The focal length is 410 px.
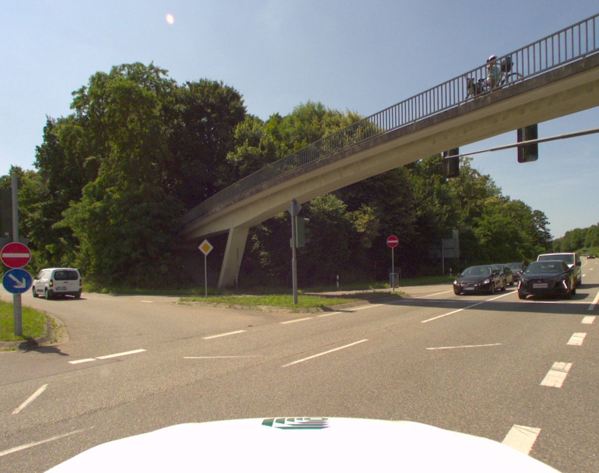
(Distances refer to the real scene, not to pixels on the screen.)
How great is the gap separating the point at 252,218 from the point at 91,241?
1566 cm

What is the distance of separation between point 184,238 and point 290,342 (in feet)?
94.4

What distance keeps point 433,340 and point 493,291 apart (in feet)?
44.1

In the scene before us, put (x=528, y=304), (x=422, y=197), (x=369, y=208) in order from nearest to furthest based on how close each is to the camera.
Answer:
(x=528, y=304) < (x=369, y=208) < (x=422, y=197)

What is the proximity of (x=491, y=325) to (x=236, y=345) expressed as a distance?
6.15 meters

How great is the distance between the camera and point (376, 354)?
6.94 m

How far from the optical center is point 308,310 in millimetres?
14558

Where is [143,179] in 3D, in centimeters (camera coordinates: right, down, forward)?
(-1293, -466, 3366)

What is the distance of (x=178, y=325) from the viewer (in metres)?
11.7

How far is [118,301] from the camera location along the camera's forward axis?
21.1 meters

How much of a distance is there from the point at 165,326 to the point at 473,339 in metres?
8.09

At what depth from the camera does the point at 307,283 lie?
30.8 metres

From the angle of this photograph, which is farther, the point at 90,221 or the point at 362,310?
the point at 90,221

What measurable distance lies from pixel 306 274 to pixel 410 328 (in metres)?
21.7

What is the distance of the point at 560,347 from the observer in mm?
6903

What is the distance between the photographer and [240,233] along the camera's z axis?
1107 inches

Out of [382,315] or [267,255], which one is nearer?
[382,315]

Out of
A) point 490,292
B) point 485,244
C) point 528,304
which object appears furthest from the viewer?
point 485,244

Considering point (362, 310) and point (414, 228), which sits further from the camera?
point (414, 228)

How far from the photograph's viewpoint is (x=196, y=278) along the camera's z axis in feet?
108

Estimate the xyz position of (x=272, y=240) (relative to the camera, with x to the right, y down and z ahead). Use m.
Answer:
(-2.38, 0.34, 34.33)

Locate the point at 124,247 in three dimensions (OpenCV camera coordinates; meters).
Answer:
(-13.06, 0.86, 29.93)

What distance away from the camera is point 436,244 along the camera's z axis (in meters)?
43.6
